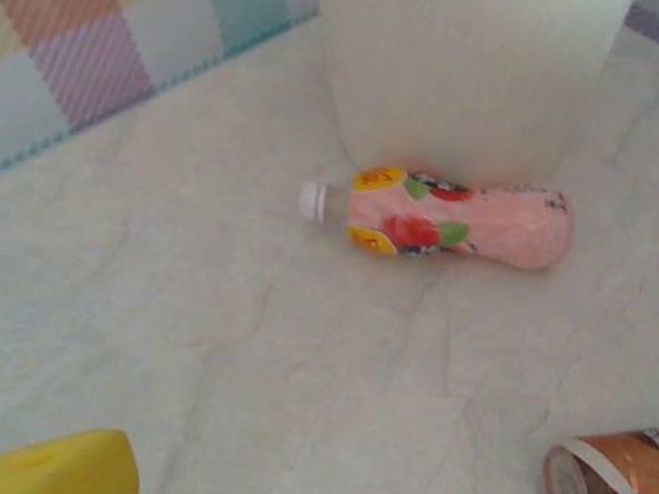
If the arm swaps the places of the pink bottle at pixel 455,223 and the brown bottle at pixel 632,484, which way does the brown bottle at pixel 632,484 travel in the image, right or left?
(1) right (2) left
2
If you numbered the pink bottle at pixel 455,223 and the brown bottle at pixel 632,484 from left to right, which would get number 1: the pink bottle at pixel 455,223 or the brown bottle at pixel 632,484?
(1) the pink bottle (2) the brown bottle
1
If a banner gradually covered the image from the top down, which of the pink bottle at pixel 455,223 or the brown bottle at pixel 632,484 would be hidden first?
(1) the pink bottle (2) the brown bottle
1
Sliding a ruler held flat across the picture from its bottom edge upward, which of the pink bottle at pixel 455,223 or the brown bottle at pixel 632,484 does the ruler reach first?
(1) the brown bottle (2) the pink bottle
1
